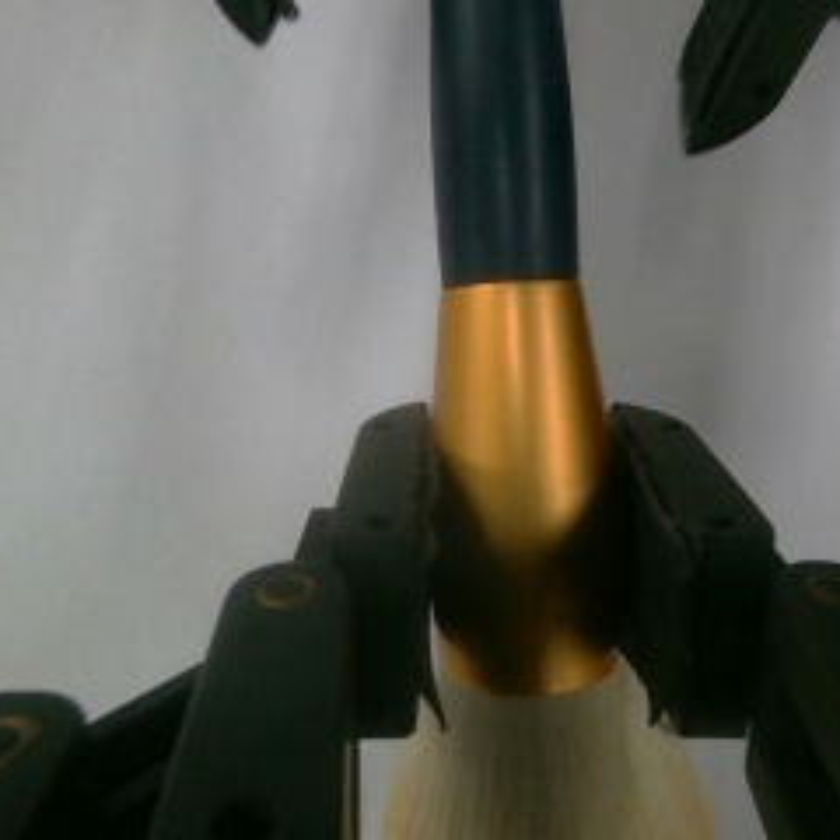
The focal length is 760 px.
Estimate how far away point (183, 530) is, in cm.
16.0
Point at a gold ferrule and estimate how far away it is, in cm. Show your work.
Position in the image: (526, 582)
Opposite edges: (530, 281), (530, 691)
Size in the image = 691 - 281 = 410 px
True size ≈ 4.2 cm
Distance from the camera = focal length * true size / size in the image = 760 * 4.2 / 410 = 7.8 cm
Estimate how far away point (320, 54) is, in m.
0.173
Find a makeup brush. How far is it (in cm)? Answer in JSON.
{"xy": [547, 764], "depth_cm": 7.7}
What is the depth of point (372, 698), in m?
0.072
